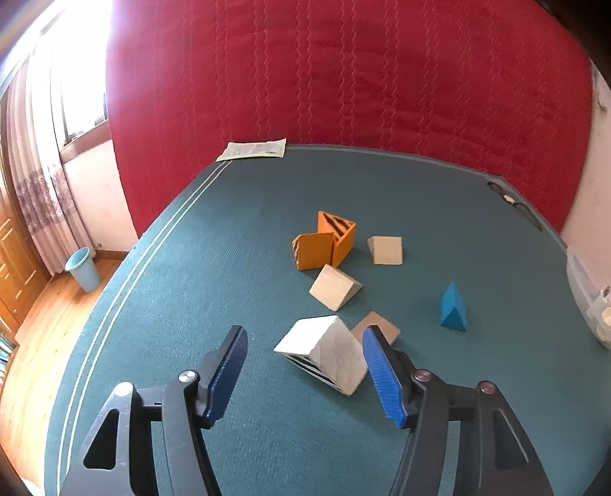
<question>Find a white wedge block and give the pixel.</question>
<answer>(325, 351)</answer>
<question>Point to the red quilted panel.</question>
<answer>(344, 76)</answer>
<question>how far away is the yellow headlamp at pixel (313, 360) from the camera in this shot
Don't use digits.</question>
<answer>not in frame</answer>
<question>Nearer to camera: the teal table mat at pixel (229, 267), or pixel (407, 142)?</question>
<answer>the teal table mat at pixel (229, 267)</answer>
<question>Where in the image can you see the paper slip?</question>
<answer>(254, 150)</answer>
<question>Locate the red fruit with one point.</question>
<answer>red fruit not found</answer>
